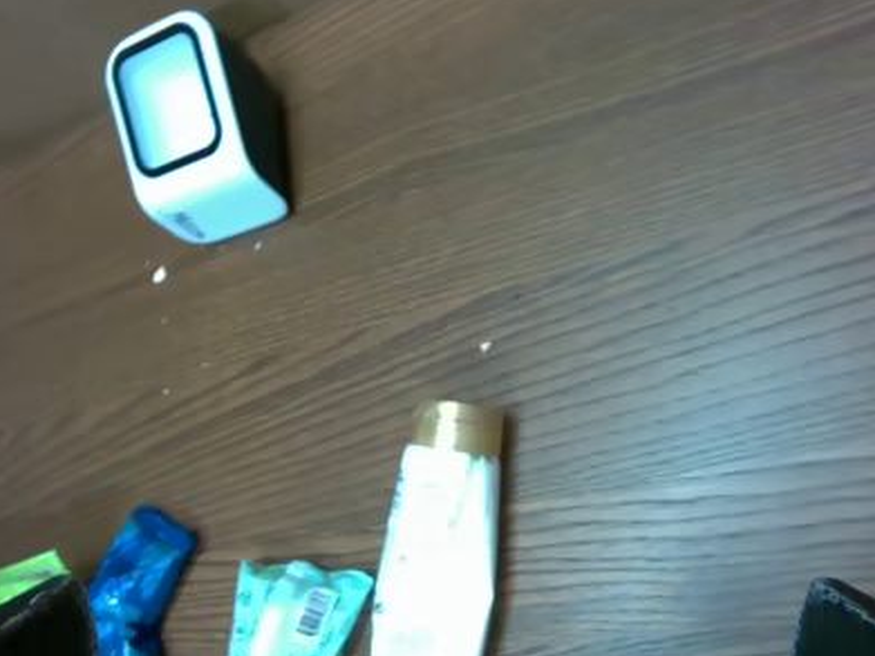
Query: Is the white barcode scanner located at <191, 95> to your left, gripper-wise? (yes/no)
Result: yes
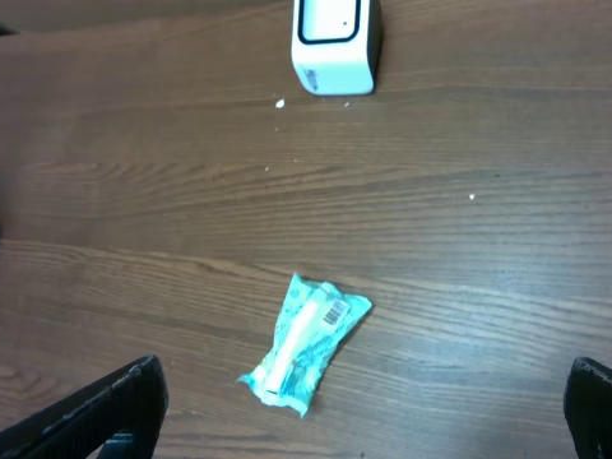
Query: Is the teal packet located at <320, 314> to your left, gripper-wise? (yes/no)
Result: yes
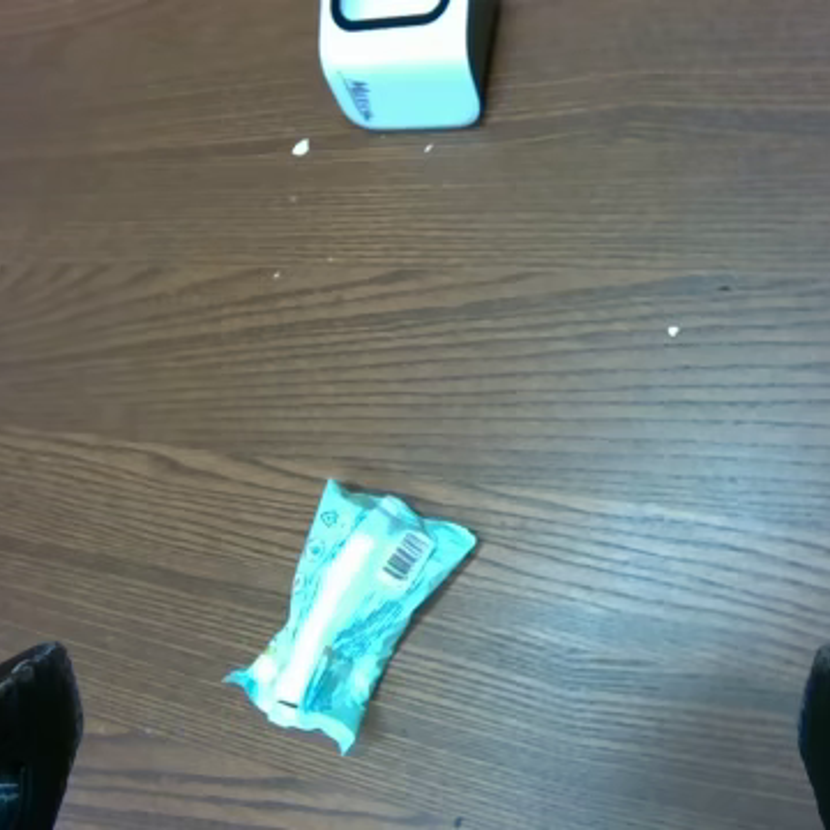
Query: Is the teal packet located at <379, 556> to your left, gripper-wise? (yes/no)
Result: yes
